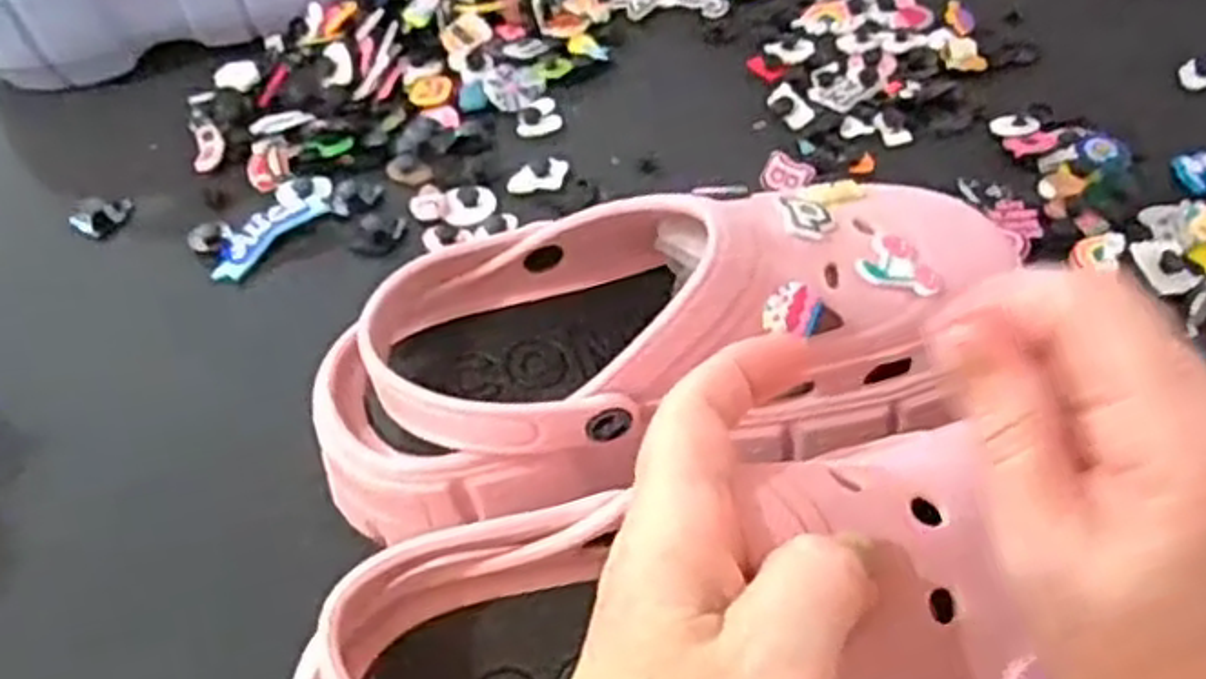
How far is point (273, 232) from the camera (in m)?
0.520
